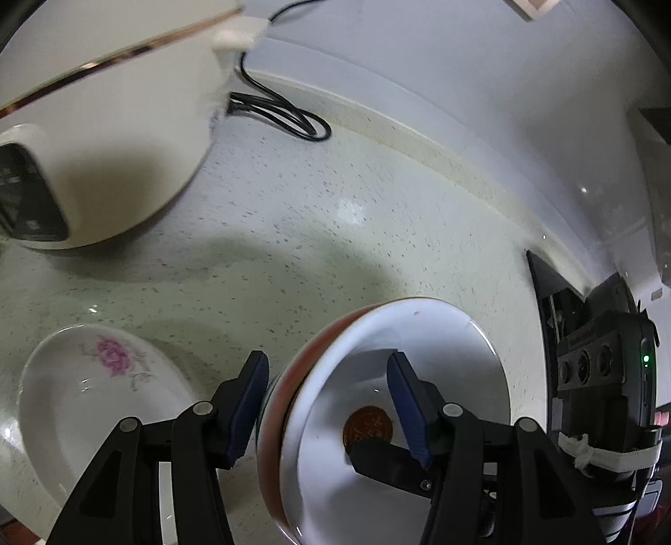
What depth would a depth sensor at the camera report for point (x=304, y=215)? About 24.2 cm from the camera.
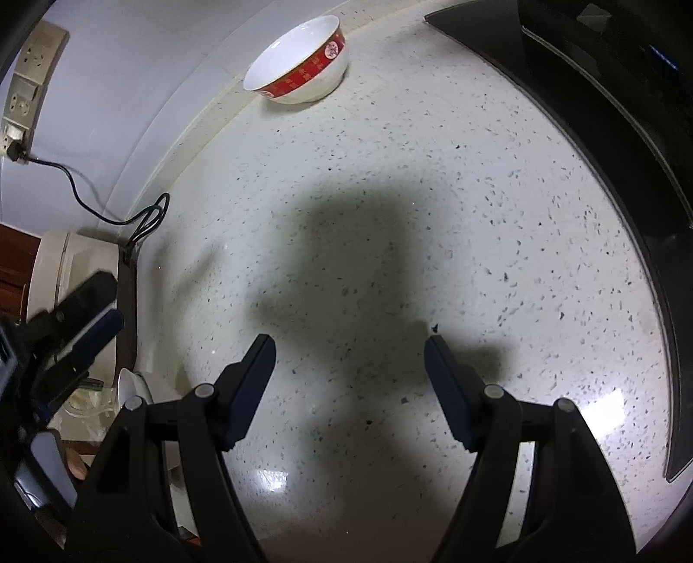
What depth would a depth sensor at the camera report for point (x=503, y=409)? About 6.2 cm from the camera.
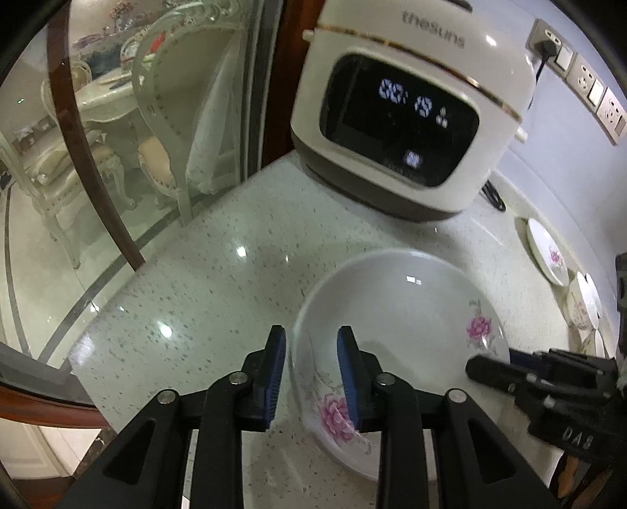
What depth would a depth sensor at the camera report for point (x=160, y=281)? About 15.2 cm from the camera.
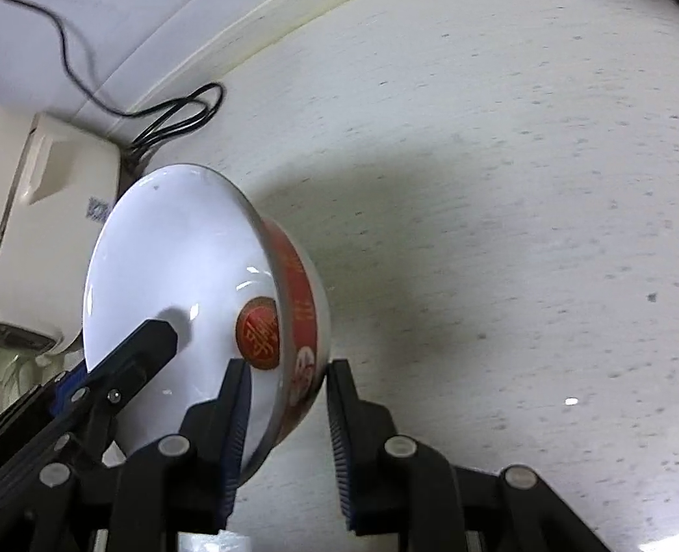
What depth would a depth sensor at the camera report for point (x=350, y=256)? About 24.1 cm from the camera.
